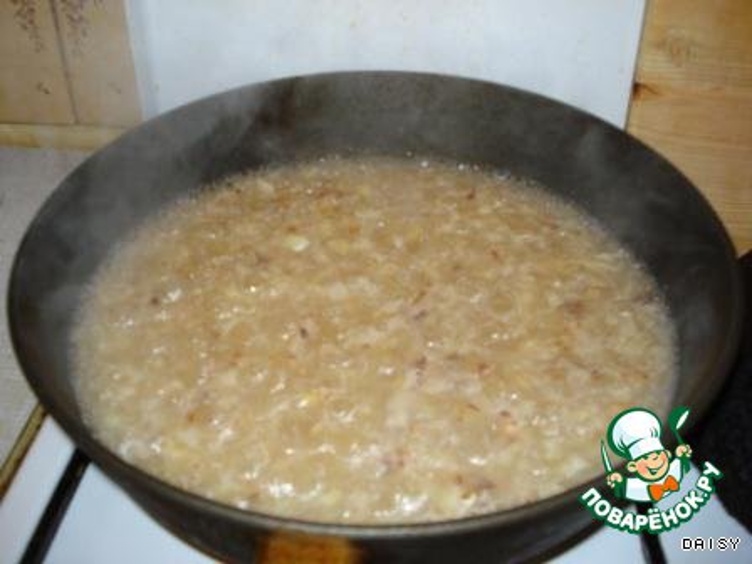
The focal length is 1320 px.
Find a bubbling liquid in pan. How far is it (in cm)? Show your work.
Position in the image: (371, 344)
Edge pixels: (74, 344), (673, 339)
Size in the image = √((673 − 74)² + (344 − 339)²) = 599 px
Physical size ≈ 23.5 cm
Distance = focal length × physical size ÷ size in the image = 1320 × 23.5 ÷ 599 = 51.8 cm
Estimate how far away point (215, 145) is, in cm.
58.5
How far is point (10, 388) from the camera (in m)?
0.523
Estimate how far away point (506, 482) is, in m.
0.463
